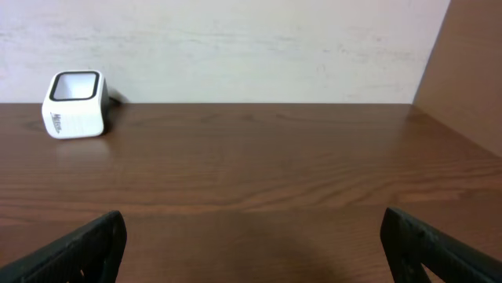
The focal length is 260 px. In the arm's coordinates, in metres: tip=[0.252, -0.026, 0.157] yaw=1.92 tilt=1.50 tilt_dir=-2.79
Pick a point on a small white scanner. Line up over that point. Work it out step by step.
Small white scanner: pixel (75, 101)
Where the gripper would land: below the picture
Error right in the picture ≈ -0.290 m
Error up in the picture ≈ 0.331 m
Picture right, in the arm's axes = (cos(yaw), sin(yaw)) = (cos(1.92), sin(1.92)) = (-0.342, 0.940)
Picture up, in the arm's axes = (-sin(yaw), cos(yaw)) = (-0.940, -0.342)
Move = error right × picture right + error up × picture up = -0.290 × (-0.342, 0.940) + 0.331 × (-0.940, -0.342) = (-0.212, -0.386) m
Target = tip + move = (0.252, -0.026) + (-0.212, -0.386) = (0.040, -0.412) m
Length of the move = √((-0.212)² + (-0.386)²) = 0.440 m
Lined up before moving (within 0.02 m)? 0.440 ≥ 0.02, so no
